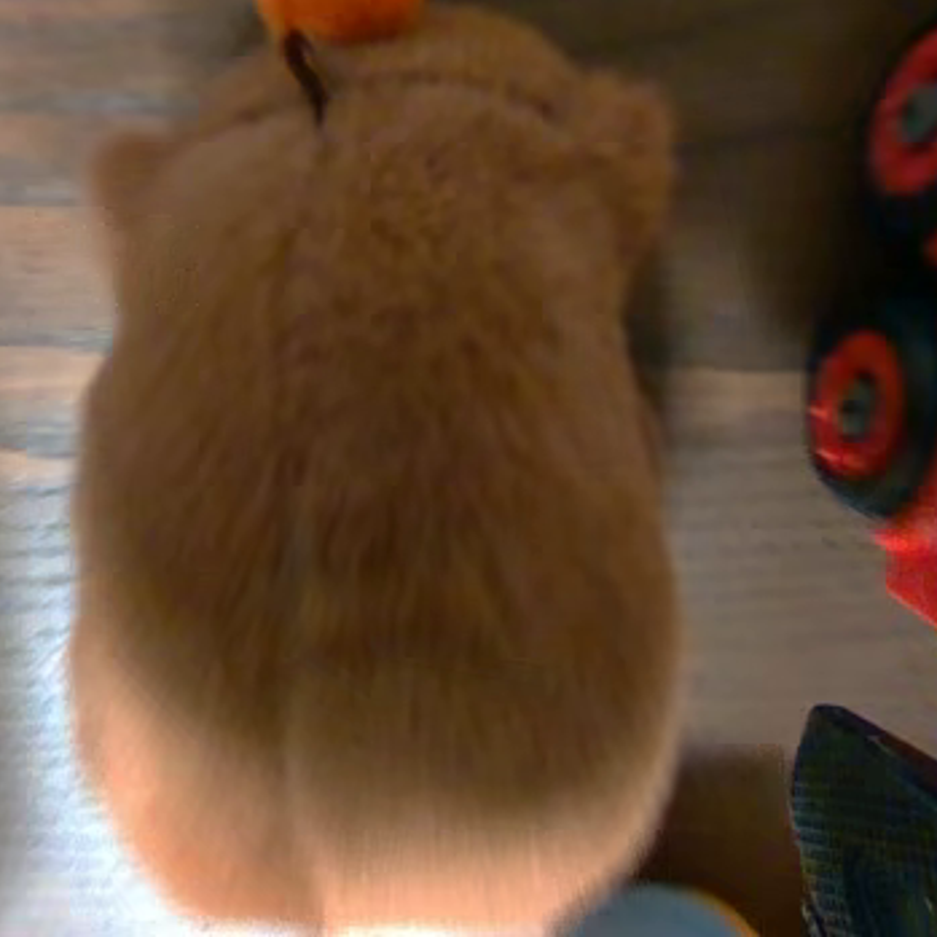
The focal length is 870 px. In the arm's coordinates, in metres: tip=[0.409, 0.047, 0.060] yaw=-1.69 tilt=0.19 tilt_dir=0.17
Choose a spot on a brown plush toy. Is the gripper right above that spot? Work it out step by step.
Brown plush toy: at (379, 632)
Spot straight below the gripper: (360, 769)
Error right in the image: about 0.002 m
Error up in the image: about 0.021 m
Image right, in the arm's axes = (cos(yaw), sin(yaw)) = (cos(-1.69), sin(-1.69)) = (-0.119, -0.993)
Image up, in the arm's axes = (-sin(yaw), cos(yaw)) = (0.993, -0.119)
Move = error right * image right + error up * image up = 0.002 * (-0.119, -0.993) + 0.021 * (0.993, -0.119) = (0.021, -0.004) m
New position = tip + move = (0.409, 0.047) + (0.021, -0.004) = (0.430, 0.043) m
Length of the move = sqrt(0.021^2 + (-0.004)^2) = 0.021 m
Lined up (within 0.02 m)? 0.021 >= 0.02, so no
